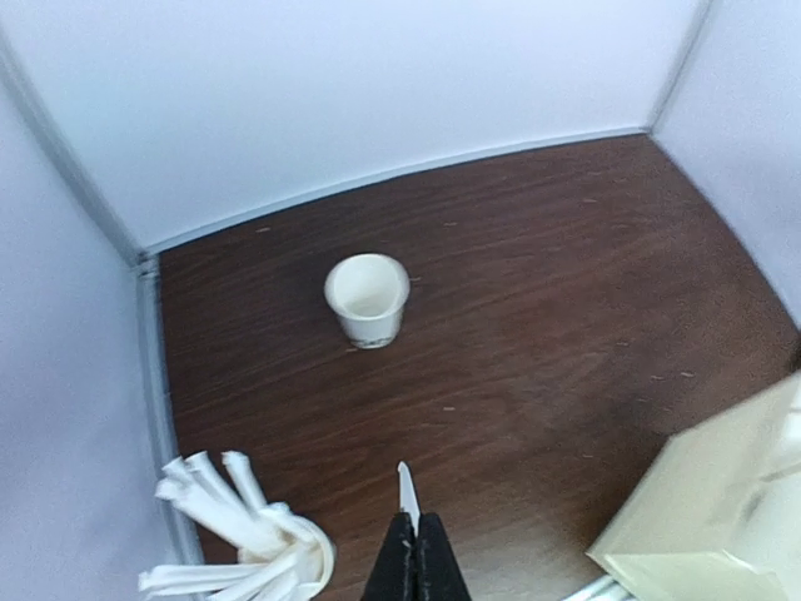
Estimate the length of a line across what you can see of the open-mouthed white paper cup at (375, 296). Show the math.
Physical span ≈ 9.0 cm
Opposite edges: (339, 317), (407, 278)
Span in the image = sqrt((407 - 339)^2 + (317 - 278)^2) = 78 px
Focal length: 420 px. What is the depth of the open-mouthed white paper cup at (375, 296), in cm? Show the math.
Depth = focal length * physical span / span in the image = 420 * 9.0 / 78 = 48.5 cm
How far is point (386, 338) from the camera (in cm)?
55.1
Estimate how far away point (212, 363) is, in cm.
54.5
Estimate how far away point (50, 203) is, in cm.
40.5
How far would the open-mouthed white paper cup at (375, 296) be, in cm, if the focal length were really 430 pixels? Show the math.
Depth = focal length * physical span / span in the image = 430 * 9.0 / 78 = 49.6 cm
